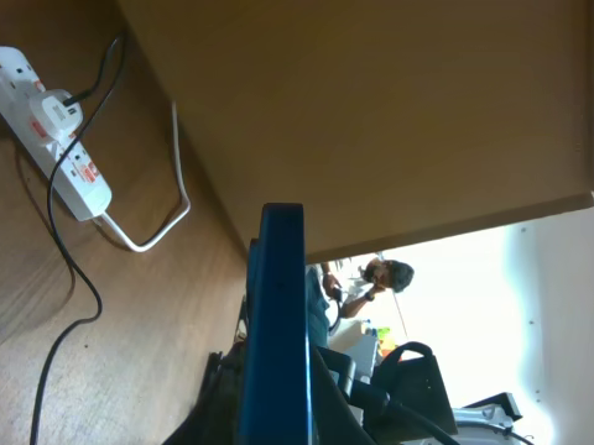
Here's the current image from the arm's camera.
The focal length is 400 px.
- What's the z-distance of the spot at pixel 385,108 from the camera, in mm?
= 804
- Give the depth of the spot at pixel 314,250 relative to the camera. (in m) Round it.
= 1.02
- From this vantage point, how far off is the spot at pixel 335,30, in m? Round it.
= 0.74
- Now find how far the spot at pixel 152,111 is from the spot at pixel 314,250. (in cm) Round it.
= 50
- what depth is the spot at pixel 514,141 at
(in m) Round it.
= 0.82
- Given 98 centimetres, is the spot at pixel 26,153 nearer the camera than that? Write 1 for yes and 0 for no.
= 1
